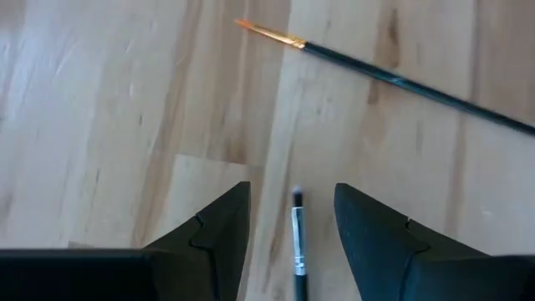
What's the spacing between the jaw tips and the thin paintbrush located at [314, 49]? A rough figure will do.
About 0.08 meters straight-line.
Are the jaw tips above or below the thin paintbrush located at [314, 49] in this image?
The jaw tips appear below the thin paintbrush located at [314, 49] in the image.
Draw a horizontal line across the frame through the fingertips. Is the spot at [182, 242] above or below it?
In the frame, the spot at [182, 242] is below the fingertips.
